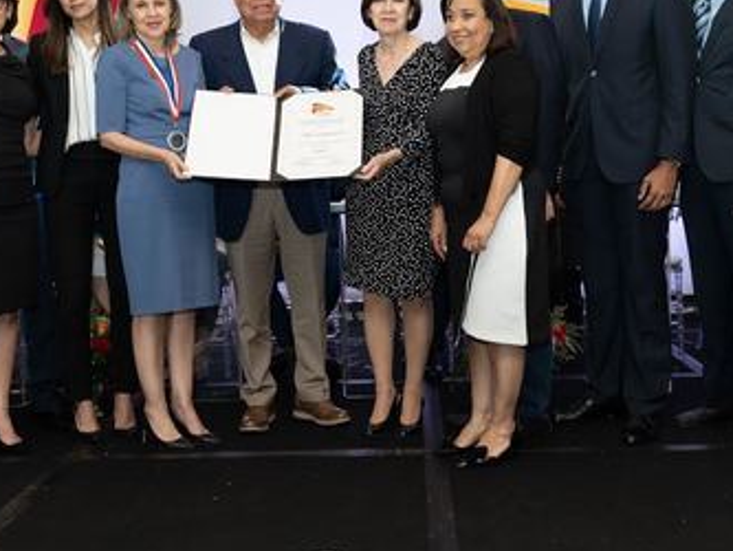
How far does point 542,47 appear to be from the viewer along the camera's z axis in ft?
11.8

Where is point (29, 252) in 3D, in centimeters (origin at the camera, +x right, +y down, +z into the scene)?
(-110, -8, 371)

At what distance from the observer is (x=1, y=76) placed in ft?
11.8

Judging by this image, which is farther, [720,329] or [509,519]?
[720,329]

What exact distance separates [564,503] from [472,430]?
0.57 metres

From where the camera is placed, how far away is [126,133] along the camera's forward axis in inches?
141

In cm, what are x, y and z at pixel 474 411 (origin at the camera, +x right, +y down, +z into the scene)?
(35, 43, 363)

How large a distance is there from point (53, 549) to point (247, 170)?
131cm

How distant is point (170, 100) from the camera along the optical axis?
141 inches

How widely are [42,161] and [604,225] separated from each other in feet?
6.12

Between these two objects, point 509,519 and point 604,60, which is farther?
point 604,60

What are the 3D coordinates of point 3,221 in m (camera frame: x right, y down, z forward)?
(-1.16, -0.17, 3.65)

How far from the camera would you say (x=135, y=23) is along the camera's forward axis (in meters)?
3.58

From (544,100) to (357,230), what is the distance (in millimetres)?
758

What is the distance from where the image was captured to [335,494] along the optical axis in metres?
3.25

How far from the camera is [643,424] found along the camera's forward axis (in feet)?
12.2

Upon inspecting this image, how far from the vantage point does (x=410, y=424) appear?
3877 mm

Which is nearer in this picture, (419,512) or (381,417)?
(419,512)

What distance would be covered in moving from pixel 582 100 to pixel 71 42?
5.50 ft

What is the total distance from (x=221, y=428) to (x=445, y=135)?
1424mm

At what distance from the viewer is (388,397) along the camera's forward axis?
3946 millimetres
